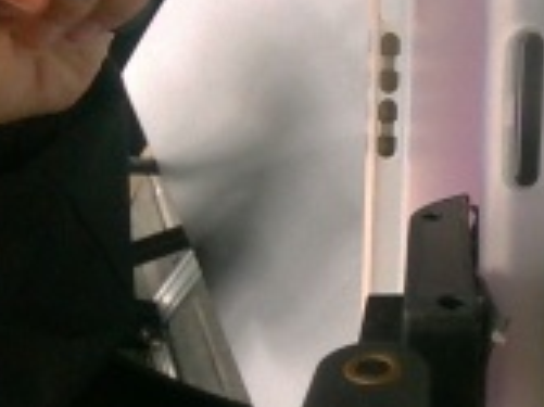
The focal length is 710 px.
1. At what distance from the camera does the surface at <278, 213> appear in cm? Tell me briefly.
33.7cm.
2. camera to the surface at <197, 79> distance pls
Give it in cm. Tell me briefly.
The surface at <197, 79> sits about 43.4cm away.
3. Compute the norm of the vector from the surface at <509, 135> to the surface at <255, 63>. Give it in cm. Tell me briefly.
The distance is about 33.4cm.
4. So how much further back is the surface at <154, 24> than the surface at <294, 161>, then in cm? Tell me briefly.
Close to 16.4cm.
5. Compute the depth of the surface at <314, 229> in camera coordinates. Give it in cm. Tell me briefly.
Close to 31.4cm.
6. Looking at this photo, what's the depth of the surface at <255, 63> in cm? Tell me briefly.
Maybe 39.0cm.
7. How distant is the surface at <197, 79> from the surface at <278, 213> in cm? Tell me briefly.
Approximately 13.2cm.
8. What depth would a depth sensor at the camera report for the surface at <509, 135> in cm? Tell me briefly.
It's 6.4cm away.
